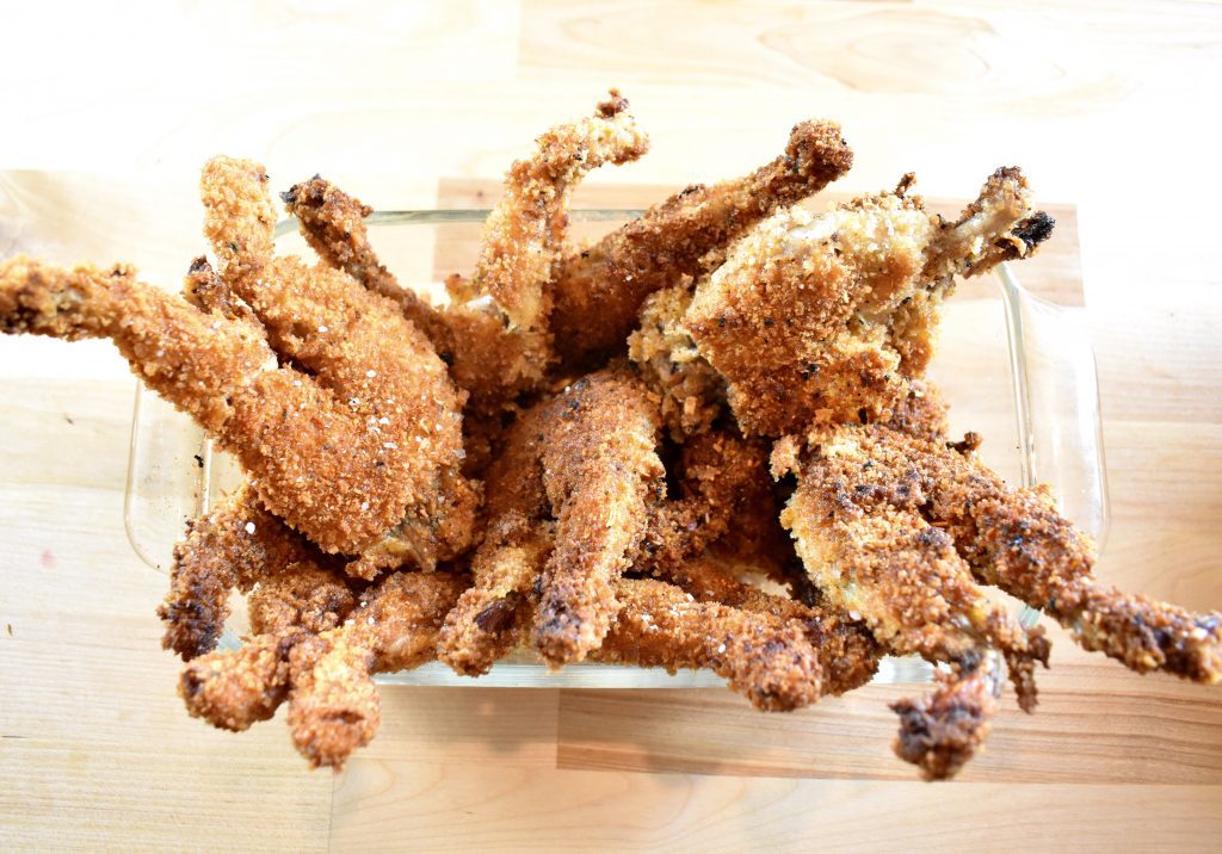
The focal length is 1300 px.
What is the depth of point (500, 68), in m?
0.404
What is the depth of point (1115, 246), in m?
0.397
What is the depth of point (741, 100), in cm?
40.2
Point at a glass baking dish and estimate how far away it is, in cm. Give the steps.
Position in the image: (974, 371)
Edges: (131, 459), (1091, 401)
Size in the image = √((1091 − 131)² + (459 − 401)²) = 962 px
Real size ≈ 26.5 cm
Depth = focal length × real size / size in the image = 1300 × 26.5 / 962 = 35.8 cm
